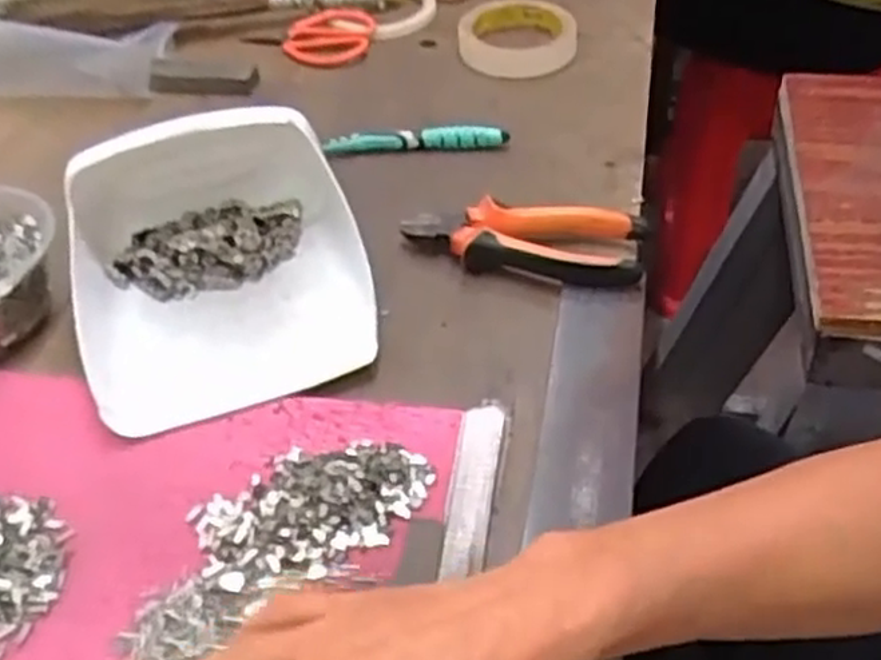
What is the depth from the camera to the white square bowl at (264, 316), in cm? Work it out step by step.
Edge pixels: (72, 305), (358, 223)
True size parallel to the image plane ≈ 16.8 cm
Apparent size = √((358 − 72)² + (305 − 223)²) = 298 px
Focal length ≈ 920 px
Distance from the camera = focal length × true size / apparent size = 920 × 16.8 / 298 = 51.9 cm
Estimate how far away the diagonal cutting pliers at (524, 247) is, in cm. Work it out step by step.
Edge pixels: (399, 229), (641, 254)
True size parallel to the image plane ≈ 15.1 cm
Apparent size = √((641 − 399)² + (254 − 229)²) = 243 px
Distance from the camera = focal length × true size / apparent size = 920 × 15.1 / 243 = 57.2 cm
